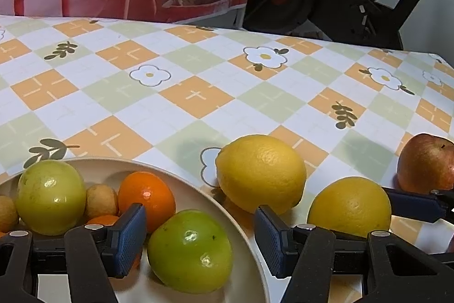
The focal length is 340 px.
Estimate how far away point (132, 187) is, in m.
0.206
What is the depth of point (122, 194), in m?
0.206
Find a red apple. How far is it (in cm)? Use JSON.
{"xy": [430, 163], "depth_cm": 23.5}
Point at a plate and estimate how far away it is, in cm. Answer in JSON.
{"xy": [245, 289], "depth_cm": 18.1}
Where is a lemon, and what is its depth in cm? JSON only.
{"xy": [257, 169], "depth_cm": 21.8}
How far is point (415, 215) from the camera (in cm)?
19.9
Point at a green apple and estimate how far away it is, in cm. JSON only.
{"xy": [51, 190], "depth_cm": 18.4}
